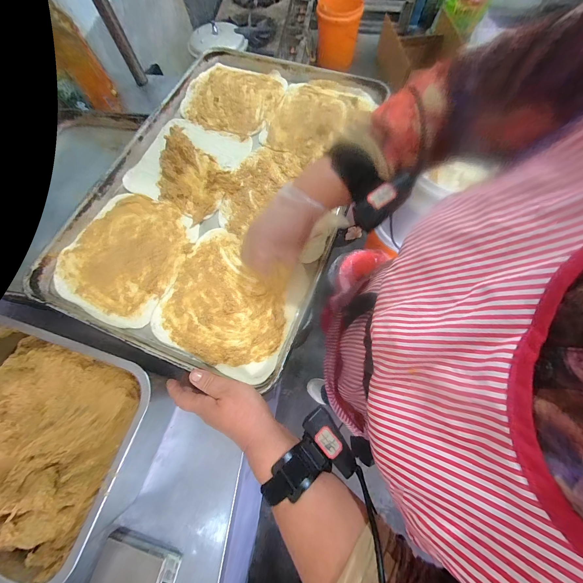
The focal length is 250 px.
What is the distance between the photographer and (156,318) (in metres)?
0.358

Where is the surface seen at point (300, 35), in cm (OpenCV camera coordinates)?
(6.0, -178.2, 174.7)

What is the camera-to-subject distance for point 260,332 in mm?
352

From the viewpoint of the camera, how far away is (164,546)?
0.408 m

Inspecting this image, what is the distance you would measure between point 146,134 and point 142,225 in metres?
0.190

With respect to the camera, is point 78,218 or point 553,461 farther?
point 78,218

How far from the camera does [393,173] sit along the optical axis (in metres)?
0.274

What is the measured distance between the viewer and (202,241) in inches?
15.81

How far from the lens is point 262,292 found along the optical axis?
0.371m

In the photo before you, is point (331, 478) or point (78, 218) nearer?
point (331, 478)

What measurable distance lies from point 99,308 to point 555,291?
484 mm

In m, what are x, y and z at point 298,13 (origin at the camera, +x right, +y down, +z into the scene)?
(0.048, -1.980, 1.783)

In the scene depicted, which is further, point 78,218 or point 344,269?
point 344,269

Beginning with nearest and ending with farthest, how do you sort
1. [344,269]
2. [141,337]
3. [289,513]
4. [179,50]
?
[289,513] < [141,337] < [344,269] < [179,50]

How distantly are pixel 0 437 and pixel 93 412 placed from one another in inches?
4.90

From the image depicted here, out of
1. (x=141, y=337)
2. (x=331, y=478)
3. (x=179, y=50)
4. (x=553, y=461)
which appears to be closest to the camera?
(x=553, y=461)

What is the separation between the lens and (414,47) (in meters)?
1.704

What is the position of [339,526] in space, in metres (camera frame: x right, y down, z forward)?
(0.043, 0.214, 0.229)

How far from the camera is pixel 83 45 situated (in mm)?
625

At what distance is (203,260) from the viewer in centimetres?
39.0

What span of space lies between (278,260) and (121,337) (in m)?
0.232

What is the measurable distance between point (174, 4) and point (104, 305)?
170.4 centimetres

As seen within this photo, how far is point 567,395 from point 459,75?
276mm
